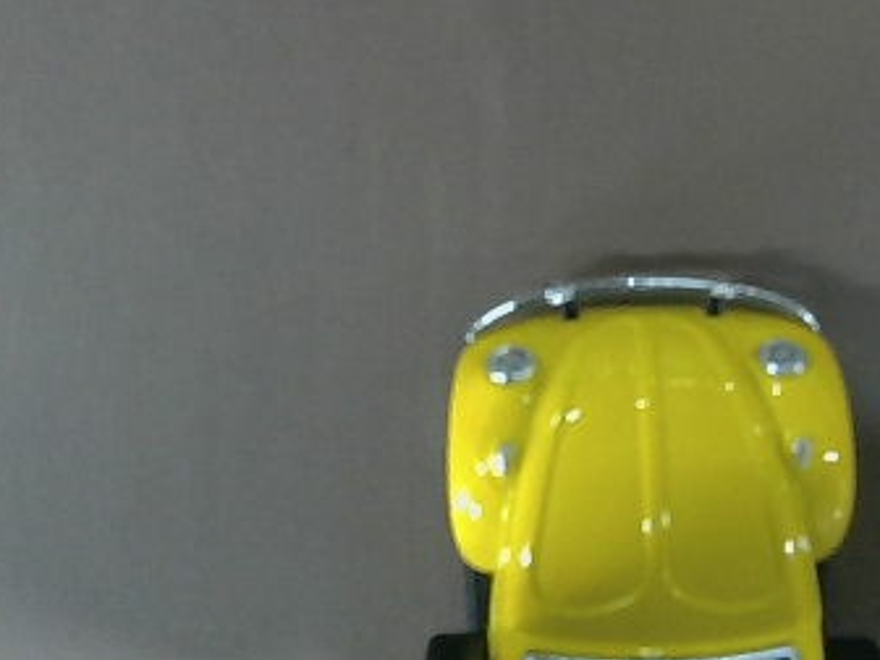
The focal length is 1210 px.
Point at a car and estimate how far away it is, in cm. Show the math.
Position in the image: (650, 454)
Edge pixels: (491, 586), (818, 586)
Apparent size = 818 - 491 = 327 px
Real size: about 3.7 cm
Depth = focal length * real size / apparent size = 1210 * 3.7 / 327 = 13.7 cm
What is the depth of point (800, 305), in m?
0.160
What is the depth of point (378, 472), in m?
0.163
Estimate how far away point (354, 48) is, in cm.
15.5
